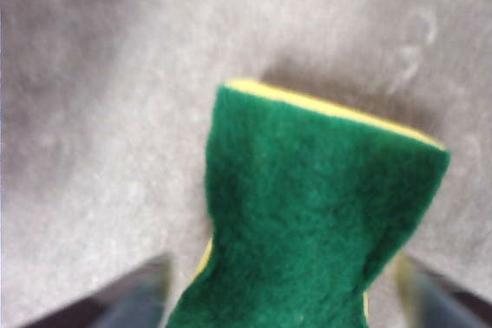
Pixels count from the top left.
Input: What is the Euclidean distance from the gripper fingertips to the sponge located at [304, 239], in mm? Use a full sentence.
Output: The gap between the jaw tips and the sponge located at [304, 239] is about 25 mm.
